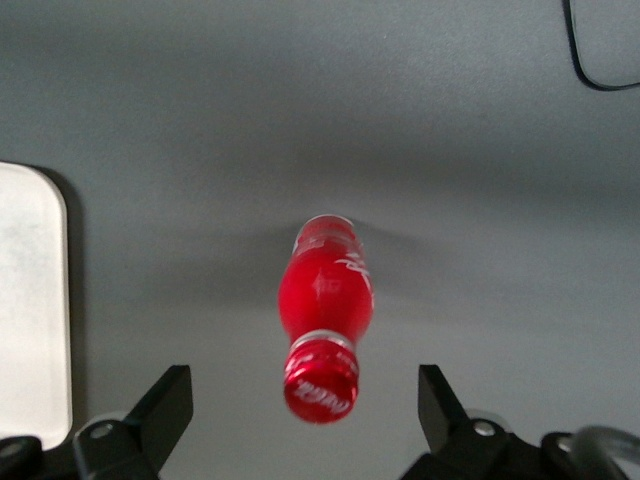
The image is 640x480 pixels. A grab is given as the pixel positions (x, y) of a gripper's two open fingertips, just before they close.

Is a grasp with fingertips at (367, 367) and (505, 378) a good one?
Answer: No

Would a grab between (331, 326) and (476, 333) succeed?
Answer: No

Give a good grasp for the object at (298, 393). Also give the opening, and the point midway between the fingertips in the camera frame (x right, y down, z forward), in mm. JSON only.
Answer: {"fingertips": [[262, 343], [381, 347]], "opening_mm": 49, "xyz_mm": [-1, 43, 158]}

